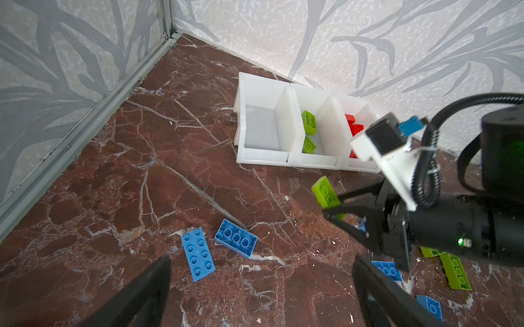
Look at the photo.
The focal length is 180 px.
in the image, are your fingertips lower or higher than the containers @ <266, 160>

lower

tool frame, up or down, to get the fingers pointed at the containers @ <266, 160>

down

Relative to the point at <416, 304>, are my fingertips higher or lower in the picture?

higher

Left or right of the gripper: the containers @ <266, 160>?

right

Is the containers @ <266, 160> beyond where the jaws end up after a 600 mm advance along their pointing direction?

no

